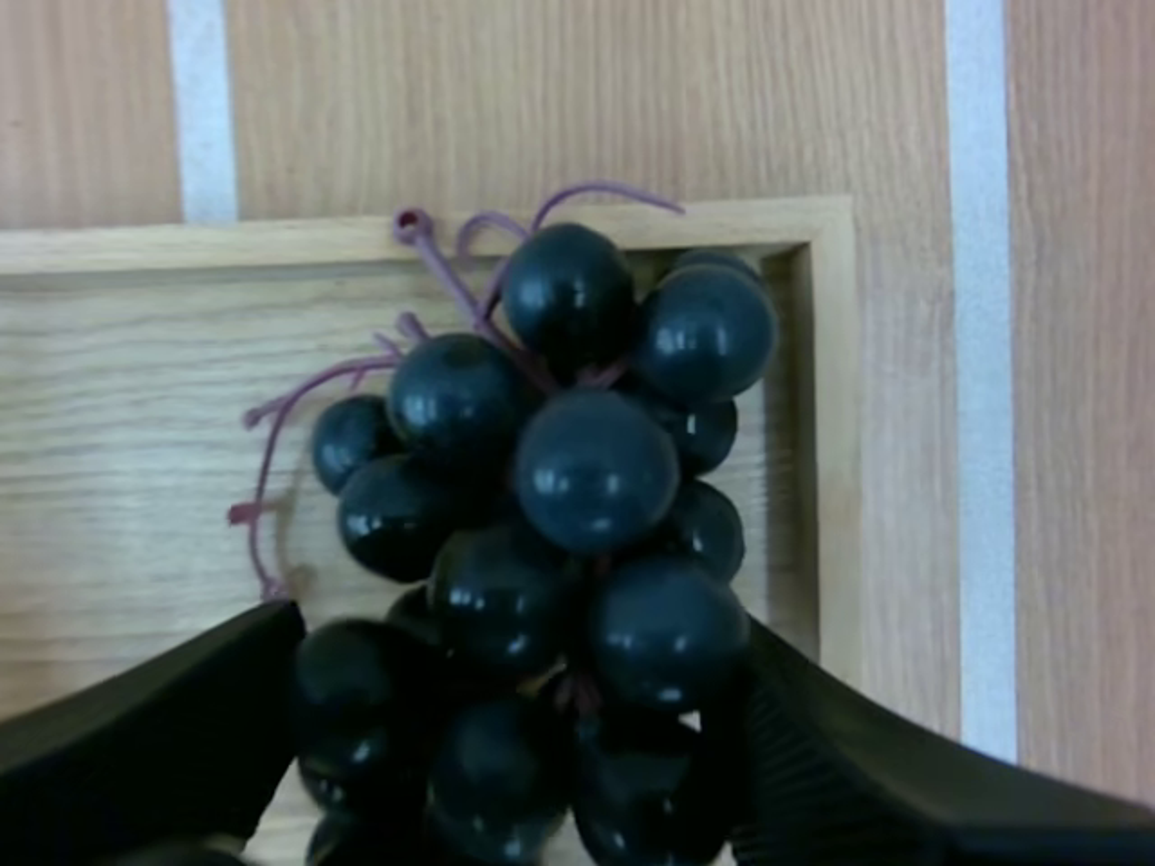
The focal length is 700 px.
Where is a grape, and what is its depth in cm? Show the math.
Pixel: (558, 468)
Edge pixels: (536, 414), (651, 529)
Apparent size = sqrt((651 - 536)**2 + (529 - 414)**2) = 163 px
Physical size ~ 2.0 cm
Depth = focal length * physical size / apparent size = 700 * 2.0 / 163 = 8.6 cm
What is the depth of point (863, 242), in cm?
14.5
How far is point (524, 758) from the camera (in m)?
0.088
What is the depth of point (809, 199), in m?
0.121
